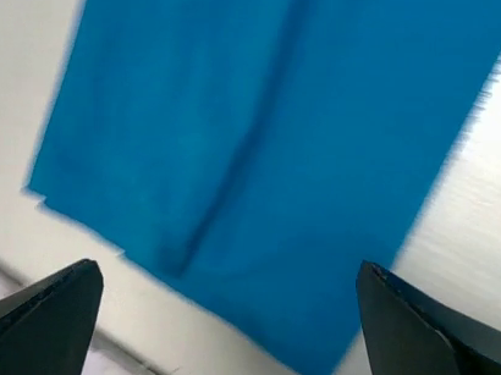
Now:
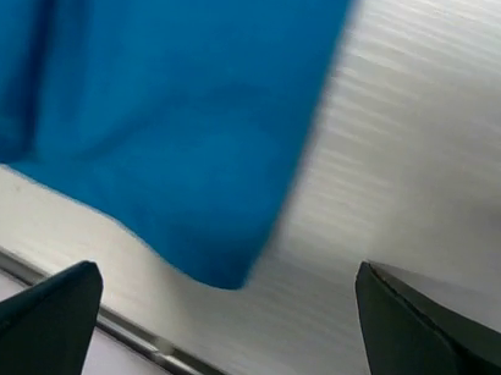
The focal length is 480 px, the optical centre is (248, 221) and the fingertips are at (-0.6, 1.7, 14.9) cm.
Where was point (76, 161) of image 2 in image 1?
[213, 281]
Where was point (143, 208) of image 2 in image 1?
[253, 313]
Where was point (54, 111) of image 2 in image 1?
[207, 249]
